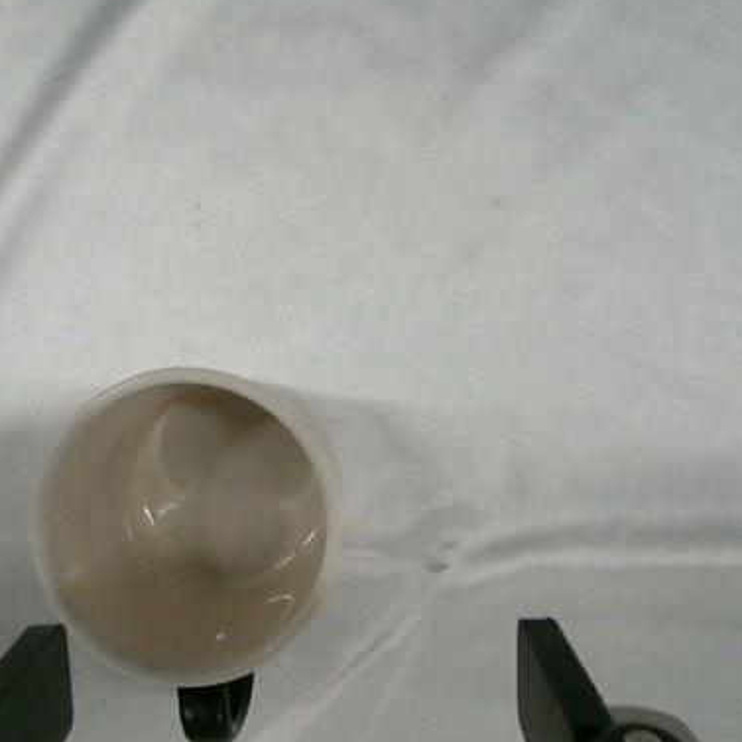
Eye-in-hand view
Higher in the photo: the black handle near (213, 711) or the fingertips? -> The fingertips are higher in the photo.
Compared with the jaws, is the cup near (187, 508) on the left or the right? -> From what I can see, left.
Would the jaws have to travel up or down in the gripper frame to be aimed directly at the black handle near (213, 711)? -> It's down.
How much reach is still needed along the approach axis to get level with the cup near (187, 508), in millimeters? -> 142 millimeters along the approach axis.
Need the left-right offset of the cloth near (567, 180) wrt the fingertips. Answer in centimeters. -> I'd say 10 centimeters to the right.
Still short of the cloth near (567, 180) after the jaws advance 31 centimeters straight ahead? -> No
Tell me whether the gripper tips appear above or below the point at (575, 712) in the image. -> The gripper tips appear above the point at (575, 712) in the image.
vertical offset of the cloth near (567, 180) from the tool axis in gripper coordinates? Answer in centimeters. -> Move 11 centimeters up.
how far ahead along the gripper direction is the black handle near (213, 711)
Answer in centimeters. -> Close to 7 centimeters.
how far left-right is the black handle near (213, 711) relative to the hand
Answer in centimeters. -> 3 centimeters to the left or so.
